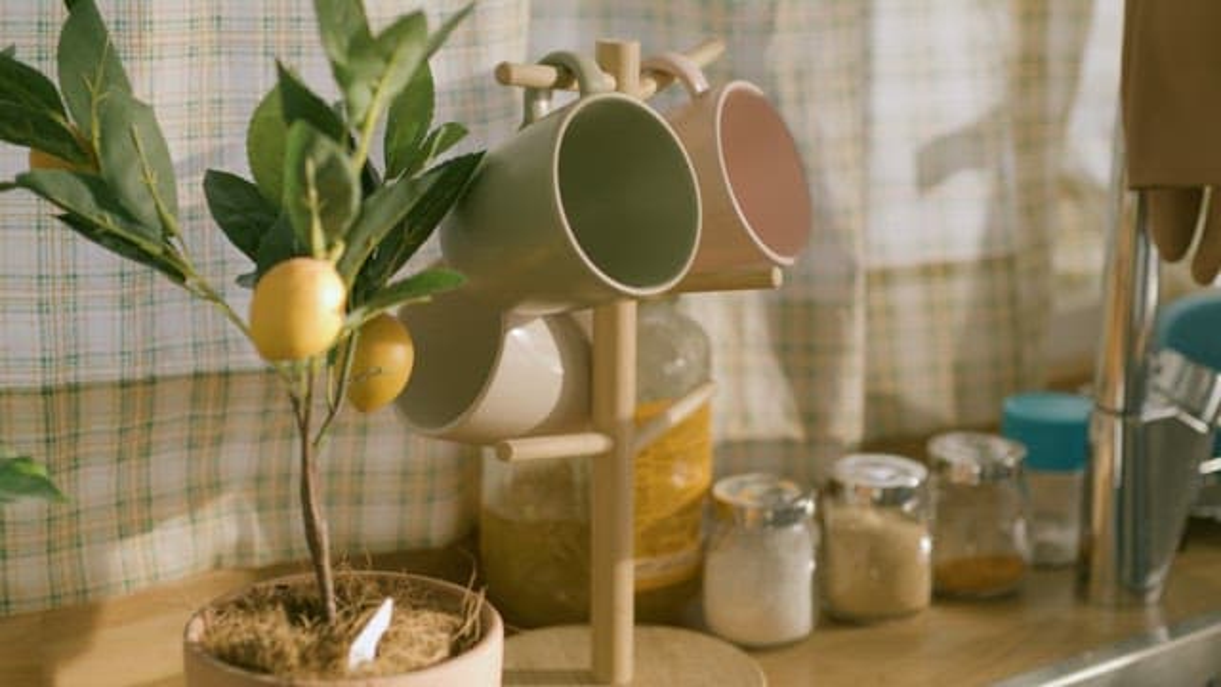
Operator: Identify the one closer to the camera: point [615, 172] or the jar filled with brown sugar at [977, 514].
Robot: point [615, 172]
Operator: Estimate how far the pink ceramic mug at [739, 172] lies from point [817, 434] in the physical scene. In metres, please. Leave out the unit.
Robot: 0.24
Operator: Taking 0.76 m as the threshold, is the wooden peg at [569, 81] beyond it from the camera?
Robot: Yes.
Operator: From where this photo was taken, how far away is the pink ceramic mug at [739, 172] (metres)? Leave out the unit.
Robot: 1.24
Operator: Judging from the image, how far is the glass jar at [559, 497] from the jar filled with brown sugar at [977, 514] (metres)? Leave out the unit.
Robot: 0.25
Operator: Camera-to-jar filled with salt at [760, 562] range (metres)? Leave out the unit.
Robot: 1.30
